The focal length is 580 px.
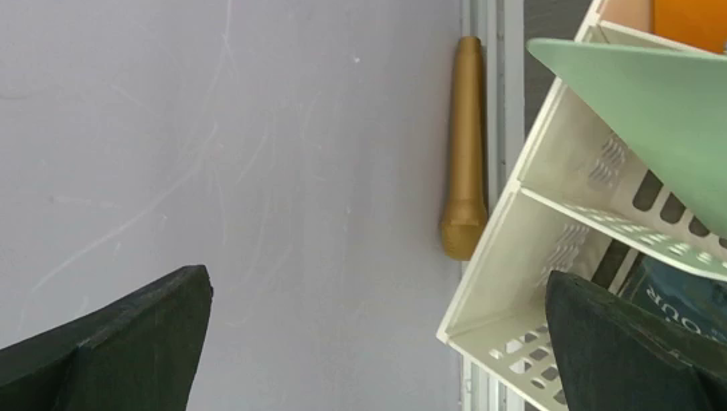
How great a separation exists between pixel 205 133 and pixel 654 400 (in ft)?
0.93

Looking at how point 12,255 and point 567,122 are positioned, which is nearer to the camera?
point 12,255

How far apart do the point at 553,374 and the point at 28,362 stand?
0.25 m

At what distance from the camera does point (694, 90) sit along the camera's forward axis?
18.4 cm

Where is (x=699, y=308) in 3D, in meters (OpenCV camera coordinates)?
(0.208, 0.064, 0.349)

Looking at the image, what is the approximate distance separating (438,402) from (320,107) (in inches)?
12.71

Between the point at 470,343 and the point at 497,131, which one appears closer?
the point at 470,343

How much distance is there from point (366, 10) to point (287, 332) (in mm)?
260

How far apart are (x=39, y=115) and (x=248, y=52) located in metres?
0.14

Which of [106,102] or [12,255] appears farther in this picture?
[106,102]

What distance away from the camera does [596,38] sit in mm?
254

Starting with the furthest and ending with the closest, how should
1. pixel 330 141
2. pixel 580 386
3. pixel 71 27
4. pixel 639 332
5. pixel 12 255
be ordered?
pixel 330 141 > pixel 71 27 > pixel 12 255 > pixel 580 386 > pixel 639 332

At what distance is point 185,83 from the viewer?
314mm

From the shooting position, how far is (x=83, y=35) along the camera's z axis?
264 mm

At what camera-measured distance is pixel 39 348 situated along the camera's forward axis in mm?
92

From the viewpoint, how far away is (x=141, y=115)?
0.952 ft

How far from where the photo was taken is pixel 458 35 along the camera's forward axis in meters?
0.61

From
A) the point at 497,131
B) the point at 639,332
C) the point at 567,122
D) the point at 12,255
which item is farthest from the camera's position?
the point at 497,131

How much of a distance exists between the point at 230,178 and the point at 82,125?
0.309 feet

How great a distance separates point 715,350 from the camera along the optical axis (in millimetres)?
87

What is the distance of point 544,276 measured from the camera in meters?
0.35

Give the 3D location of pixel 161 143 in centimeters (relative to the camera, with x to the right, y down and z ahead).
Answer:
(-10.3, -3.2, 30.1)

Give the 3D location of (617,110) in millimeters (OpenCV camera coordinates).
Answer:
(103, -38, 228)
